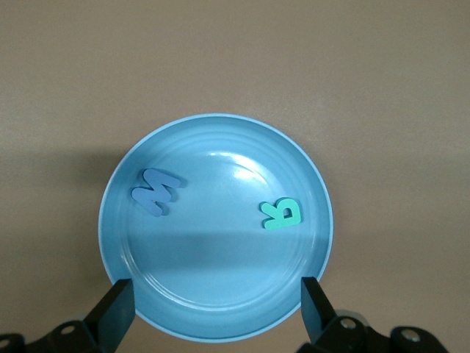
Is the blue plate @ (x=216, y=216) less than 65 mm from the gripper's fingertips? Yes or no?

no

